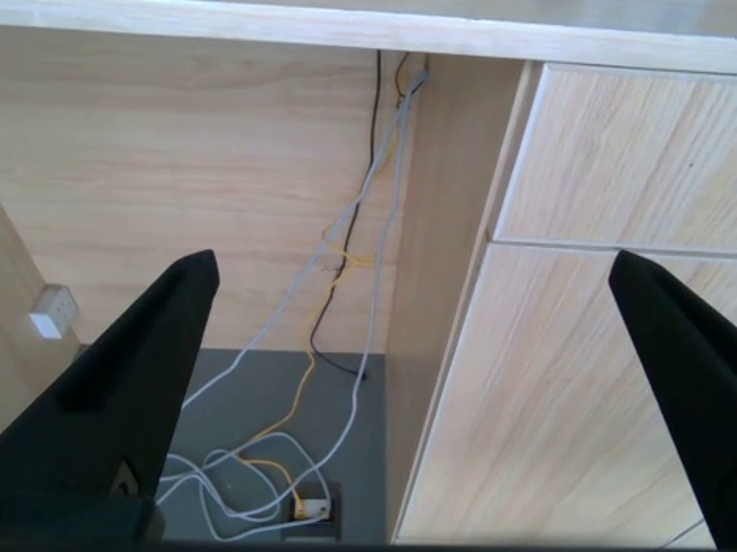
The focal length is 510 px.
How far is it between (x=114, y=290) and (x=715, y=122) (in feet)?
3.73

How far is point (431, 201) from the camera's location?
60.2 cm

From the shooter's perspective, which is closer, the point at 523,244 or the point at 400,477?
the point at 523,244

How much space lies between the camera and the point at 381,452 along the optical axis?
1097 mm

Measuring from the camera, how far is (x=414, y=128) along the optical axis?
0.80 m

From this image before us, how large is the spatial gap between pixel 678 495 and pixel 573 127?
0.63 m

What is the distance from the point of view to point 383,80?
0.77 metres

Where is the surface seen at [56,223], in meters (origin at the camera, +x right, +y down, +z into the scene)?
(-0.599, -0.100, 0.998)

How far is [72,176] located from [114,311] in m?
0.37

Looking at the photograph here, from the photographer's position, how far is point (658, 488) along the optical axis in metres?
0.67

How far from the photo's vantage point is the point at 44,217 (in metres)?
0.99

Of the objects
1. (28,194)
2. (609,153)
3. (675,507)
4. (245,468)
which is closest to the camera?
(609,153)

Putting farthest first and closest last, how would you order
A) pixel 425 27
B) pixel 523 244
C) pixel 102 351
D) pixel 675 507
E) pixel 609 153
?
pixel 675 507 > pixel 523 244 > pixel 609 153 > pixel 425 27 > pixel 102 351

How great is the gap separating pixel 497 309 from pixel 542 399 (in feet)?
0.56

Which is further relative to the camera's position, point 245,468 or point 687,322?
point 245,468

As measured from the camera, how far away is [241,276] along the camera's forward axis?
109.0 centimetres

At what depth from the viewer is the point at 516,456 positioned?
2.005 feet

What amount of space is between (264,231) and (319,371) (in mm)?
390

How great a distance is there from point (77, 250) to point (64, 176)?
0.604ft

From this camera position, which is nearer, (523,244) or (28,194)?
(523,244)

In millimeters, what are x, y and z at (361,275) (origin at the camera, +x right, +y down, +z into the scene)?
(-13, 1, 1065)

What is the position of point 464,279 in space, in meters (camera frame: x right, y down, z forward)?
(0.077, 0.004, 0.408)

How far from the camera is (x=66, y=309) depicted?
1.12 meters
